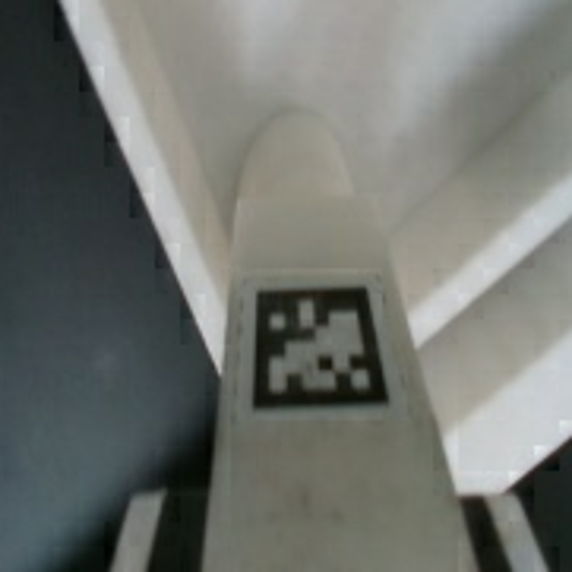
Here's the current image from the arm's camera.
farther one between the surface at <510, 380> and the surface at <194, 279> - the surface at <510, 380>
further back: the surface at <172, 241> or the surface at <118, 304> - the surface at <118, 304>
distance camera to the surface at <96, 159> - 14 centimeters
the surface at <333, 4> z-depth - 13 centimeters
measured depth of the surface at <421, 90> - 14 centimeters
